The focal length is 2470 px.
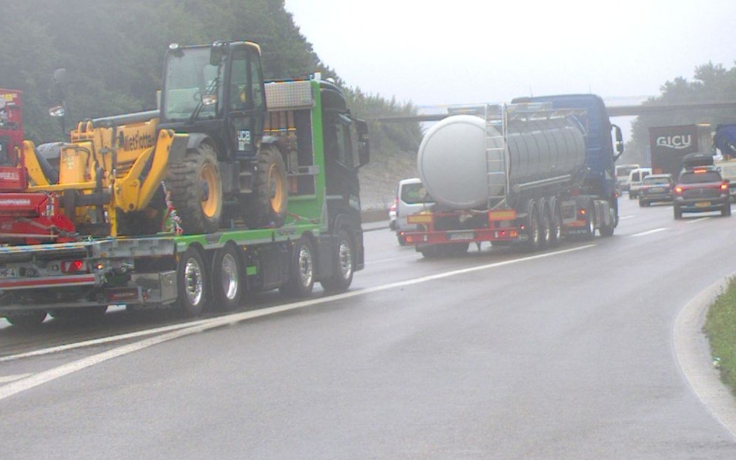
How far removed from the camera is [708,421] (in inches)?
660

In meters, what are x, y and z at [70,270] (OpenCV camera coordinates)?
(-3.41, 0.46, 28.56)

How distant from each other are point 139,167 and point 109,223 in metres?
2.27

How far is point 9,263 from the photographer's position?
2877 centimetres

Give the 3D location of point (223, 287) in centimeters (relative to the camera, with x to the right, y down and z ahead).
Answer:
(-184, 73, 3156)

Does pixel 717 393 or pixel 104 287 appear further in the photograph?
pixel 104 287

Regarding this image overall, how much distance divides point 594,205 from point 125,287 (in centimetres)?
2964

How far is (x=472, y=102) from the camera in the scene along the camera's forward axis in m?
53.2

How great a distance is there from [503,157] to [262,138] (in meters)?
19.0

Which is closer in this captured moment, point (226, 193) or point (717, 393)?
point (717, 393)

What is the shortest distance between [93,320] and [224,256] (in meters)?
1.81

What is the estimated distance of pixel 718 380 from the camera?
66.6 feet

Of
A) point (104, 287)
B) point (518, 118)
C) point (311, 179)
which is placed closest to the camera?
point (104, 287)

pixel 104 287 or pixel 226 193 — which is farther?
pixel 226 193

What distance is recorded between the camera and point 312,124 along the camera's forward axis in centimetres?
3658

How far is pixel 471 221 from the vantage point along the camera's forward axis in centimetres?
5402

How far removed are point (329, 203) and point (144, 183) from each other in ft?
18.6

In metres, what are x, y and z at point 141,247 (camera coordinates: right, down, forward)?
(-2.64, 0.20, 29.02)

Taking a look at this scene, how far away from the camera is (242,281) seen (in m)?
32.7

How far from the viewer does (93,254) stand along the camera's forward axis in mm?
28663

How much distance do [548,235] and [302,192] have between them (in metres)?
17.9

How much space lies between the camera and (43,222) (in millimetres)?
29643

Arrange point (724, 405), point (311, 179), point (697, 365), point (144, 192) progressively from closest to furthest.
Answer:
point (724, 405)
point (697, 365)
point (144, 192)
point (311, 179)
